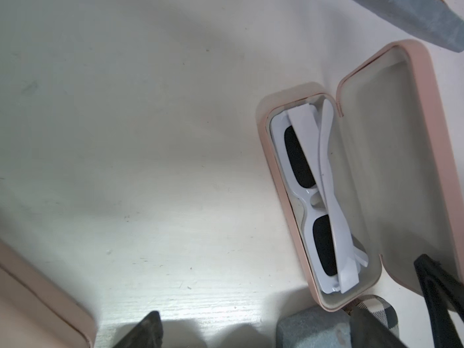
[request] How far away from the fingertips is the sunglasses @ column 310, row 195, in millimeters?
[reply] Roughly 117 millimeters.
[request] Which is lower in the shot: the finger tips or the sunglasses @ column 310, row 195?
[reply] The finger tips.
